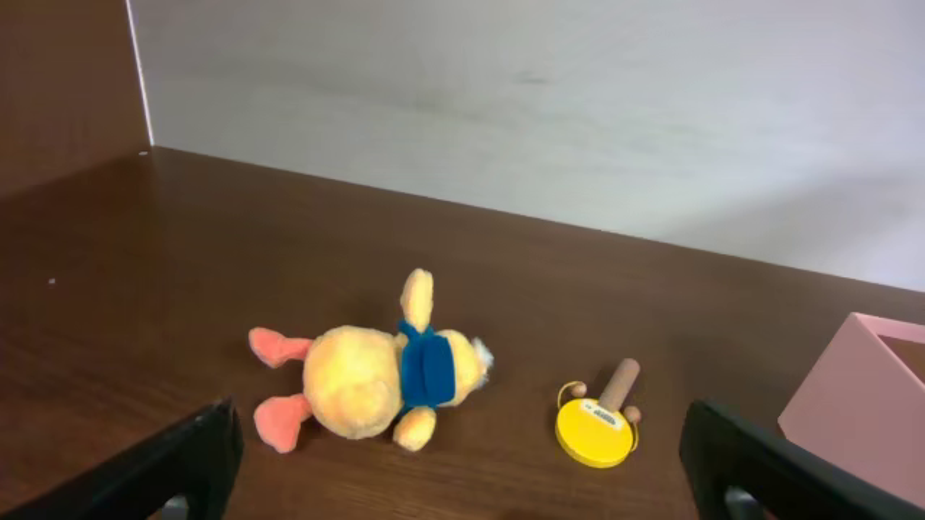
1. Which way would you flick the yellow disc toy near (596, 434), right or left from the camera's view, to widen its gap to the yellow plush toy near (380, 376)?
right
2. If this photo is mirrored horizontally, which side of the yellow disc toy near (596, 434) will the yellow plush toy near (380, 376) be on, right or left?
right
